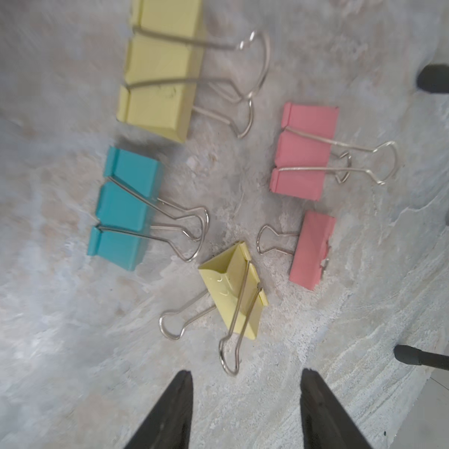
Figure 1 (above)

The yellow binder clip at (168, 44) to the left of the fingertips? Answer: yes
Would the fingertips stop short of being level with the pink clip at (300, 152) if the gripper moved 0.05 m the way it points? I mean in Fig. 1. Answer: yes
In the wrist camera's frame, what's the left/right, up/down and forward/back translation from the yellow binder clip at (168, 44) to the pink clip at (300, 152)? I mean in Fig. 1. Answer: 0.067 m right, 0.028 m down, 0.047 m forward
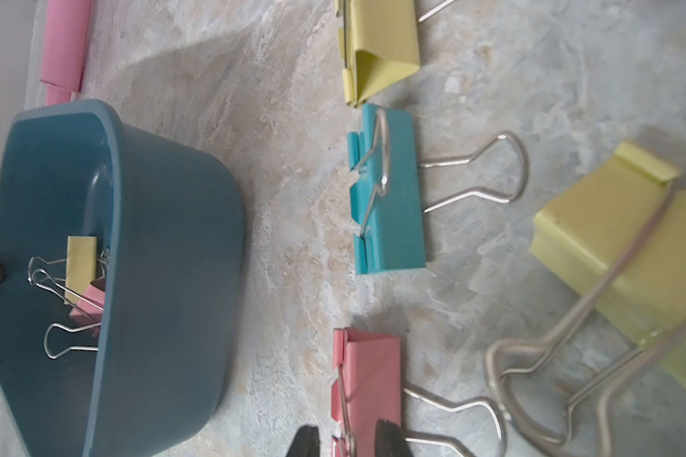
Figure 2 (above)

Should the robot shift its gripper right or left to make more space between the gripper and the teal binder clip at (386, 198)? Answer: left
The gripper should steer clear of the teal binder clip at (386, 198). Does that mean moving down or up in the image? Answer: down
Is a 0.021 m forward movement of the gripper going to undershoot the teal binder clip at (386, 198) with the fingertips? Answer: yes
